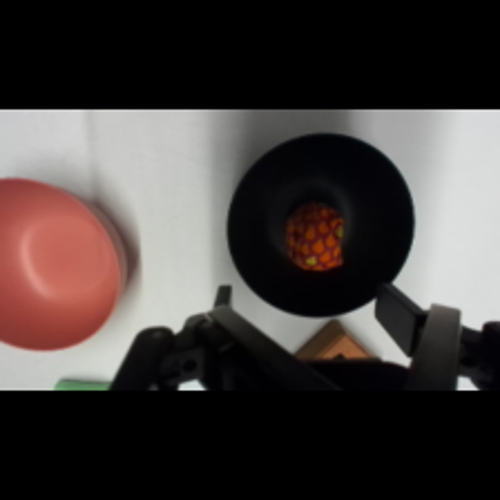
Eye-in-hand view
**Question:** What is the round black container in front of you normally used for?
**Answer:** Holding or serving food

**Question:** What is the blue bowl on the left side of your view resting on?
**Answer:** That bowl is pinkish-red, on a white surface

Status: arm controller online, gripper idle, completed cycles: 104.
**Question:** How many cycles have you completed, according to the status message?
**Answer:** I have completed 104 cycles.

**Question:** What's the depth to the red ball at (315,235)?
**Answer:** ~28.1 centimetres

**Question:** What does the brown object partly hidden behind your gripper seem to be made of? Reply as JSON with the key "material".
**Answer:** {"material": "wood"}

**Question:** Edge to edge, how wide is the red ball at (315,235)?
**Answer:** ~5.8 centimetres

